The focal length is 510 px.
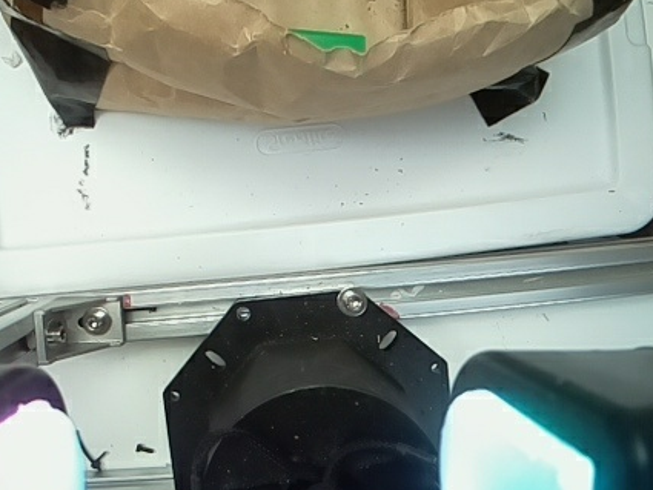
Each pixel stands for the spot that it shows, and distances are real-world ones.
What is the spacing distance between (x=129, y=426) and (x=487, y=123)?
0.28 m

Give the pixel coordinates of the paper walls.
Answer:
(272, 66)

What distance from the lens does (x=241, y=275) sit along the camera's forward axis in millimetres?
292

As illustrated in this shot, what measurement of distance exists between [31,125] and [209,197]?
0.12m

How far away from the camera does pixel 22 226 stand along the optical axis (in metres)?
0.27

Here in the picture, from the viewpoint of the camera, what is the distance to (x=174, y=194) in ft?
0.94

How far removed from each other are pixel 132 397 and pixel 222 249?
103mm

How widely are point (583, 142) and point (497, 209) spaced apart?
2.63 inches

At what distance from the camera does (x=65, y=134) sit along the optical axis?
276 mm

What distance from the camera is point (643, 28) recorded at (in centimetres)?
31.8

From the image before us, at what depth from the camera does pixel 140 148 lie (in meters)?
0.28

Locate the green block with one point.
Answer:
(329, 43)

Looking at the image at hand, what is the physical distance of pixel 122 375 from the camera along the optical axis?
0.949 ft

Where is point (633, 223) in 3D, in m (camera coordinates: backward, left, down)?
(-0.318, -0.182, -0.013)

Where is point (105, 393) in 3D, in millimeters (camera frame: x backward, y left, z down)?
(-288, 130, 90)

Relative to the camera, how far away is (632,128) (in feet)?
1.04
